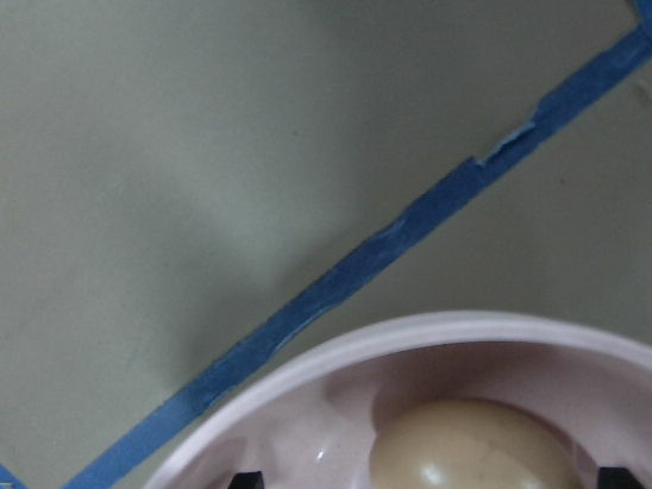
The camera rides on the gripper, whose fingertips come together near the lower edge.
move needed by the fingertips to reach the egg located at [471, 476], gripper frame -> 1.0 centimeters to the right, 1.0 centimeters up and 1.6 centimeters back
